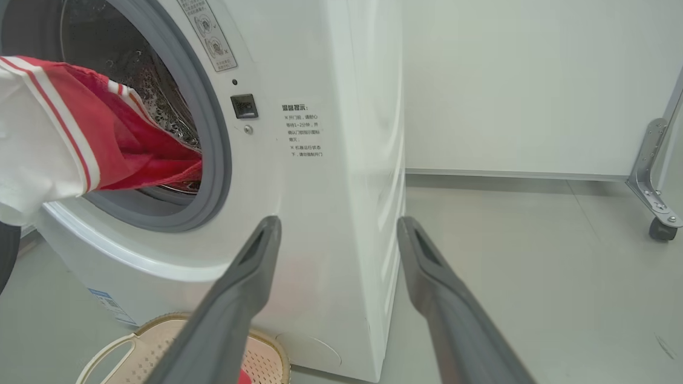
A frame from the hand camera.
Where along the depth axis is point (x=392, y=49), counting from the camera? The camera is 47.1 cm from point (x=392, y=49).
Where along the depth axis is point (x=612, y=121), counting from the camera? The camera is 76.7 cm from point (x=612, y=121).
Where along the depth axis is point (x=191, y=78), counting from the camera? The camera is 26.6 cm from point (x=191, y=78).
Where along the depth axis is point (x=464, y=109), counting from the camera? The camera is 84.7 cm from point (x=464, y=109).
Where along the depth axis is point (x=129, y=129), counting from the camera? The camera is 27.7 cm from point (x=129, y=129).
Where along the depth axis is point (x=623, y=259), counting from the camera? The camera is 64.5 cm from point (x=623, y=259).
